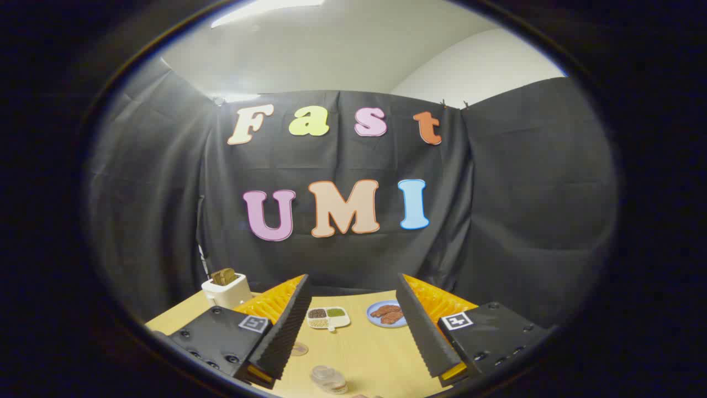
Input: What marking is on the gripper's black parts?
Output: Each side has a small square black-and-white marker on it.
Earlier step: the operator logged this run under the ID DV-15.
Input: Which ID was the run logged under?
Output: DV-15
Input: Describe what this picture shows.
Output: A two-fingered gripper with orange and black fingers reaches over a light wooden table holding a toaster and dishes of food, in front of a black curtain with colourful letters.
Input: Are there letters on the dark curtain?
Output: Yes, there are.
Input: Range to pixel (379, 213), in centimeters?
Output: 93 cm
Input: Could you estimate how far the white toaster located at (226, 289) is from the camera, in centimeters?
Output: 45 cm
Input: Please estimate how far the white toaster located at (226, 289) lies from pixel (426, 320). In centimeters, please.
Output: 69 cm
